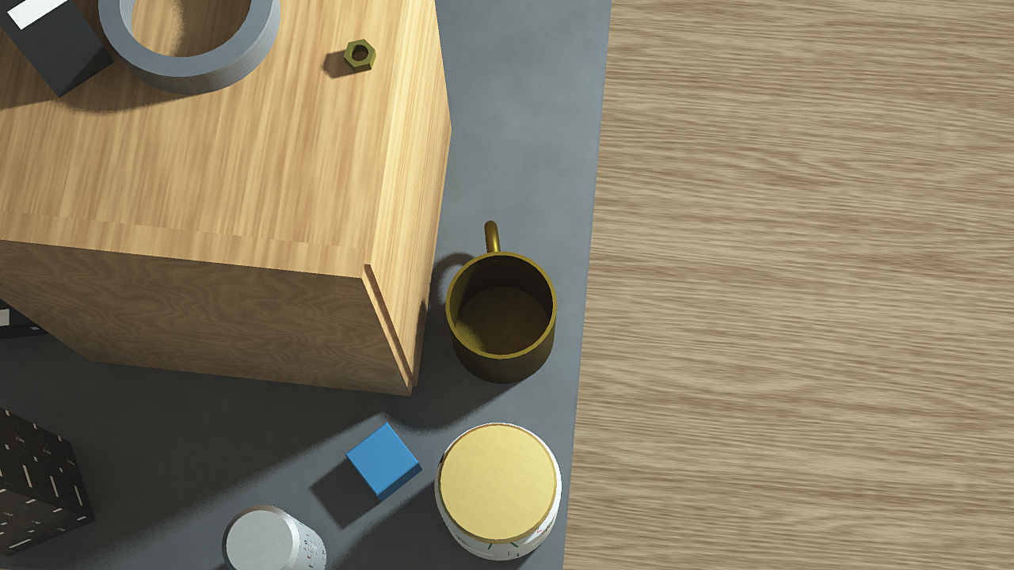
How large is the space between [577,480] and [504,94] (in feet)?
2.63

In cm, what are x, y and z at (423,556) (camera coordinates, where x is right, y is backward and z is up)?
(-6.4, -101.8, -20.9)

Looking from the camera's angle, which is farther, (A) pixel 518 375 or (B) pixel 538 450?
(A) pixel 518 375

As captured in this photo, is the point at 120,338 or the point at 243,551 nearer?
the point at 243,551

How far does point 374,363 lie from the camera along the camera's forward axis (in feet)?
3.11

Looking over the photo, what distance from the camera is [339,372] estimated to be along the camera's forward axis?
3.259 feet

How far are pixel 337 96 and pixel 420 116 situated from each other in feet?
0.44

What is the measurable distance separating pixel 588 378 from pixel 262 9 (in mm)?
1148

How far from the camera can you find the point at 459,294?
102.6 cm

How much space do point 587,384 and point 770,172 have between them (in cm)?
41.4

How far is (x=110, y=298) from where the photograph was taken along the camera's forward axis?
84.6 cm

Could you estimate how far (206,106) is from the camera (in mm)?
763

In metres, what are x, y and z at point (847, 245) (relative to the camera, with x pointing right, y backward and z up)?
(0.486, -1.885, 0.056)

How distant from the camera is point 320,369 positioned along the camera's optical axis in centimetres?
99.0

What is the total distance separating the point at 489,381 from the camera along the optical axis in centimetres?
105.2

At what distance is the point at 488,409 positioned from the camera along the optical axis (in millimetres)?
1049

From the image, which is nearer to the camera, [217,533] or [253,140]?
[253,140]
